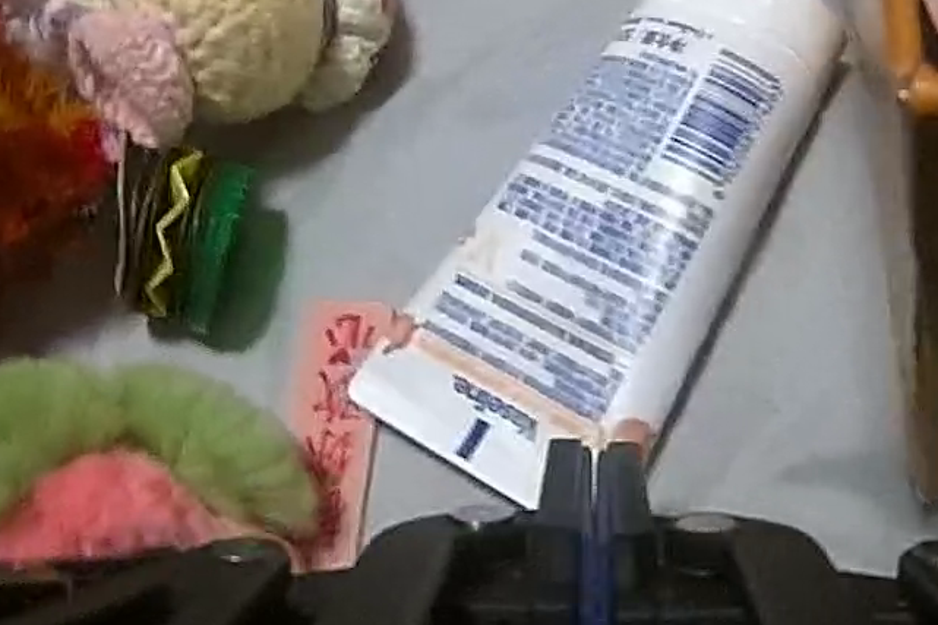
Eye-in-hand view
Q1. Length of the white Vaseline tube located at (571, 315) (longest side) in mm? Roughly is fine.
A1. about 109 millimeters

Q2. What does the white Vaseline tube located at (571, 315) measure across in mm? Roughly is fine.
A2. about 43 millimeters

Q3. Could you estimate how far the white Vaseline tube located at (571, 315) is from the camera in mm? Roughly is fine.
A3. about 182 millimeters

